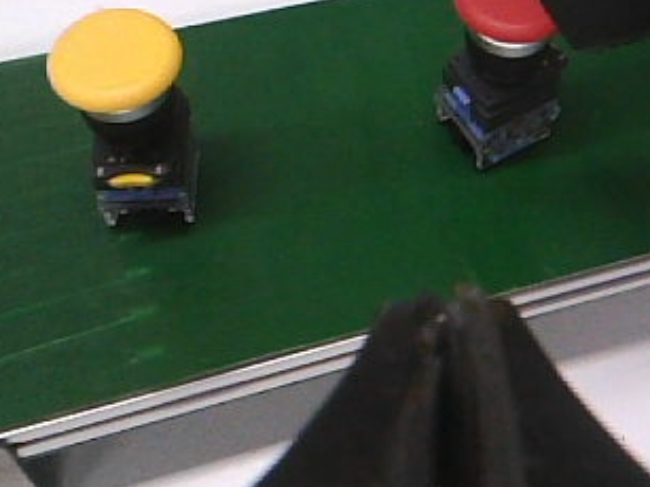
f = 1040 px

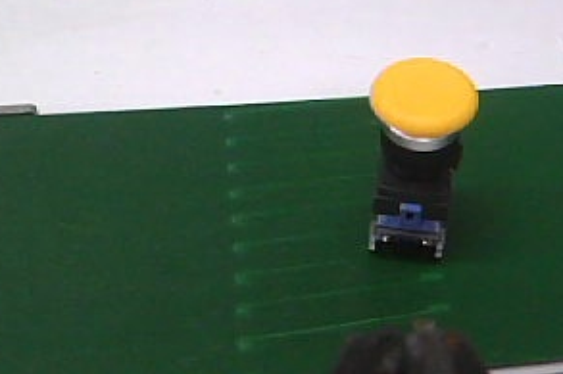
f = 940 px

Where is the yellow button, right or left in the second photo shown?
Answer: right
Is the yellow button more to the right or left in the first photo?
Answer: left
